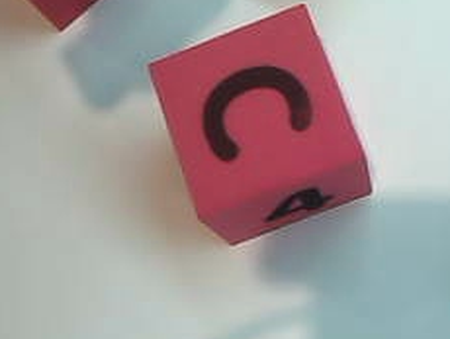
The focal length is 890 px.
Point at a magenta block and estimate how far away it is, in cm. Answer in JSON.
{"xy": [270, 155], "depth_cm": 25.1}
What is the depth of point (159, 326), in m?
0.293
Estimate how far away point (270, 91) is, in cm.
25.6
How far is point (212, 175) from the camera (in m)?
0.252
